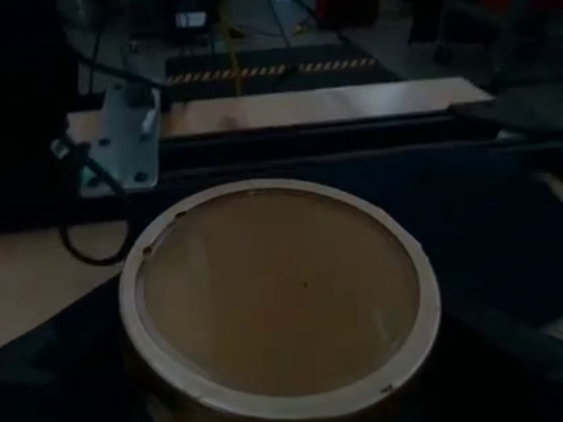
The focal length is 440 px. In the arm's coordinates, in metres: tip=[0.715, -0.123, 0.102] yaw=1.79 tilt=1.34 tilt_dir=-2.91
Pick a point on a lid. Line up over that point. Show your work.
Lid: at (281, 294)
Where the gripper would land: (276, 283)
Error right in the picture ≈ 0.000 m
Error up in the picture ≈ -0.014 m
Picture right, in the arm's axes = (cos(yaw), sin(yaw)) = (cos(1.79), sin(1.79)) = (-0.217, 0.976)
Picture up, in the arm's axes = (-sin(yaw), cos(yaw)) = (-0.976, -0.217)
Move = error right · picture right + error up · picture up = 0.000 · (-0.217, 0.976) + (-0.014) · (-0.976, -0.217) = (0.014, 0.003) m
Target = tip + move = (0.715, -0.123) + (0.014, 0.003) = (0.729, -0.120) m
Length of the move = √(0.014² + 0.003²) = 0.014 m
Lined up before the move (within 0.02 m)? 0.014 < 0.02, so yes
